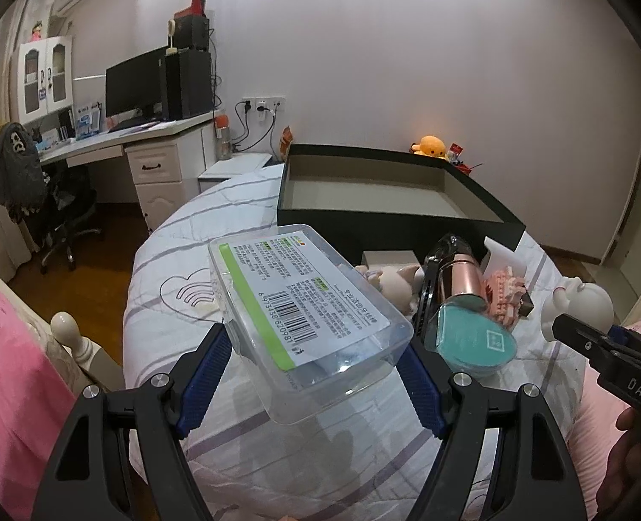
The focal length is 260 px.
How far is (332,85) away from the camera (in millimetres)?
1184

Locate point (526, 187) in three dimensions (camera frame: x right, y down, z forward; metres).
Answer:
(1.494, -0.513, 1.397)

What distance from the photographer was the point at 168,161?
94.5cm

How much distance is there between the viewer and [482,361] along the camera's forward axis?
13.7 centimetres

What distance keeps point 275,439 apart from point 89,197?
1987 millimetres

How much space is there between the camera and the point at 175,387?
0.066m

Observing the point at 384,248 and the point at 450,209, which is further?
the point at 450,209

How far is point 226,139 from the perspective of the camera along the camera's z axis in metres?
1.281

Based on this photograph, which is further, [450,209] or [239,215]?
[450,209]

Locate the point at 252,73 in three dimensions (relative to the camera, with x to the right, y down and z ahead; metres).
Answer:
(-0.363, -1.032, 1.139)

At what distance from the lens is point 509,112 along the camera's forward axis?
1.117 m

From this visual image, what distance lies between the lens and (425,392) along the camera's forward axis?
0.074m

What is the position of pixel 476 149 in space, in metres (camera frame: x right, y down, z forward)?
(0.977, -0.684, 1.312)

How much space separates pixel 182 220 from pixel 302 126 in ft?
4.143

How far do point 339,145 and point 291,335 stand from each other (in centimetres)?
148.1

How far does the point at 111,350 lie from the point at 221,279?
1151mm

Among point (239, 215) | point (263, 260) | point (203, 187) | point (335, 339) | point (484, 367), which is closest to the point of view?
point (335, 339)

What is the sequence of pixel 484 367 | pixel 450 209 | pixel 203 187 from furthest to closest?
pixel 203 187 → pixel 450 209 → pixel 484 367

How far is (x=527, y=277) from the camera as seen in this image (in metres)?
0.248

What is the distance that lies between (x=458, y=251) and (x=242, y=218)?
23.8 cm

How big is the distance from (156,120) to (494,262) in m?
1.492

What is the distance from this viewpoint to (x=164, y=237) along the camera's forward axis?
259 mm

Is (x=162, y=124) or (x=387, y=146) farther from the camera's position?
(x=387, y=146)
